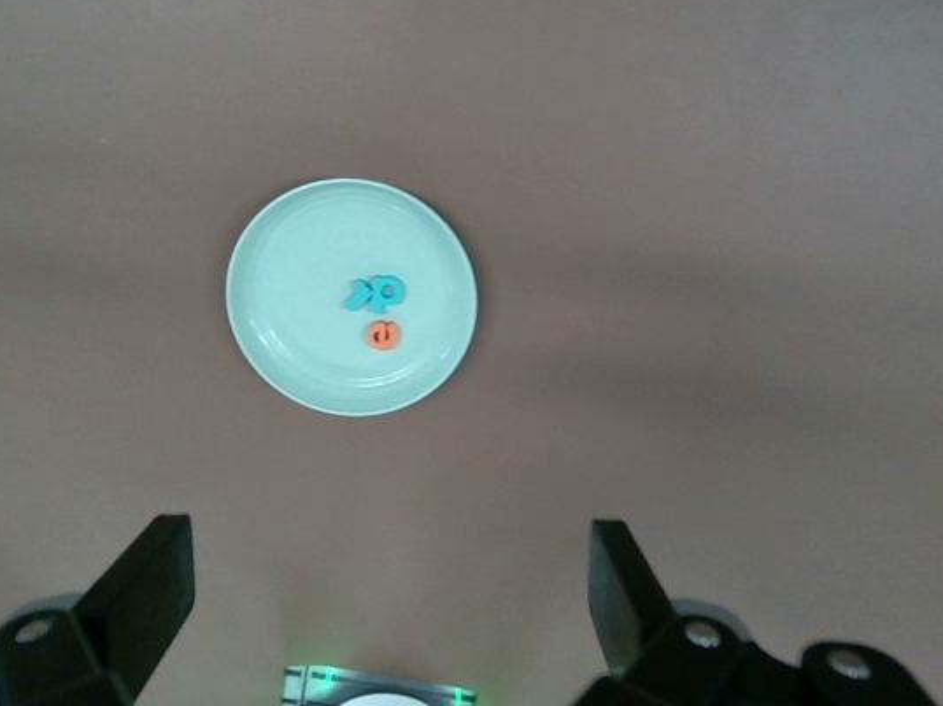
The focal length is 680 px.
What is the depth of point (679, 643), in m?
0.102
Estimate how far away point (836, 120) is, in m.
0.513
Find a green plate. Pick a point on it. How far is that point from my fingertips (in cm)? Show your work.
Where the fingertips would meet: pixel (397, 535), depth ≈ 16.4 cm
Green plate: pixel (290, 347), depth ≈ 57.0 cm
Ahead = object depth - fingertip depth = 57.0 - 16.4 = 40.6 cm
Right of the fingertips ≈ -11.7 cm
Down from the fingertips ≈ -1.0 cm
Distance = √(ahead² + right² + down²) = √(40.6² + (-11.7)² + (-1.0)²) = 42.3 cm
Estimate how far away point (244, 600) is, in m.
0.658
